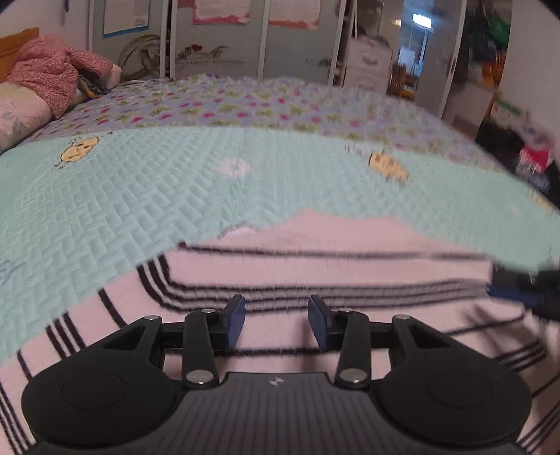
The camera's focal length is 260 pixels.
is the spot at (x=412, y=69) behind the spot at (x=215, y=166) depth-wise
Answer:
yes
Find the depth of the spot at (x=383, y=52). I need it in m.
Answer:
1.48
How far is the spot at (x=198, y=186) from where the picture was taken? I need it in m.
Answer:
0.30
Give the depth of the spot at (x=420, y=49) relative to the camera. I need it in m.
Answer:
3.06
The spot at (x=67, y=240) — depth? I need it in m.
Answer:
0.21
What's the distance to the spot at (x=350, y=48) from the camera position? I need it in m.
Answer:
1.49
